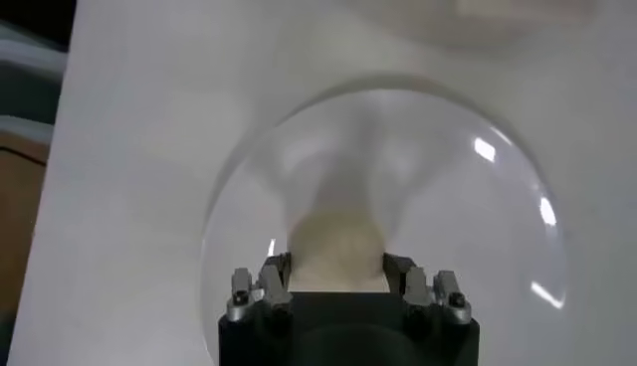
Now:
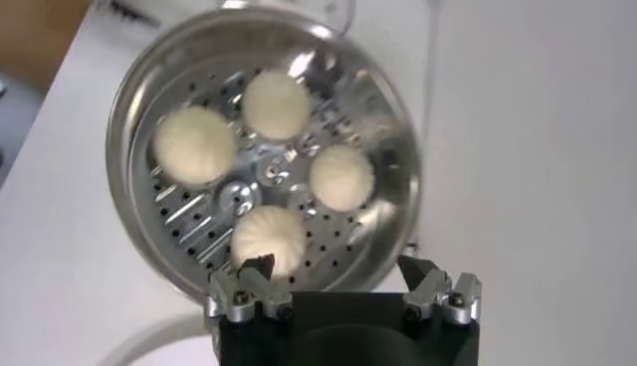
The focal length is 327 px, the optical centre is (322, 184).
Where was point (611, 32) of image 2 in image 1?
out of view
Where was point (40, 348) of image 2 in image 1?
[183, 103]
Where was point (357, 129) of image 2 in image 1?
out of view
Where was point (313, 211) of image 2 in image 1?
out of view
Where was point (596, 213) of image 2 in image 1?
out of view
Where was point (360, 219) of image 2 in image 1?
out of view
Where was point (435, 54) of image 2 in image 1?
out of view
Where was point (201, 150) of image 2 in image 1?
out of view
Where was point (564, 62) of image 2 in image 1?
out of view
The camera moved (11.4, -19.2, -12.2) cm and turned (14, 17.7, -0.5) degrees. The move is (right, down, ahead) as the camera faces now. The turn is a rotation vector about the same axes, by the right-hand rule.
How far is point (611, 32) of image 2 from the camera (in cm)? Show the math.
In image 1: out of view, so can't triangulate
Depth by eye: about 49.3 cm
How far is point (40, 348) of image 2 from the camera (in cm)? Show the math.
In image 1: (183, 103)
Lens distortion: small
With the camera's turn undone = (183, 103) rotated by (-14, -17.7, 0.5) degrees = (49, 175)
Parallax in y = 175 - 348 = -173 px
Pixels from centre = 175 - 184 = -9 px
Depth = (focal length * move down - pixels from centre * move ahead) / parallax = (327 * (-19.2) - (-9) * (-12.2)) / (-173) = (-6278.4 - 109.8) / (-173) = -6388.2 / (-173) = 36.9 cm
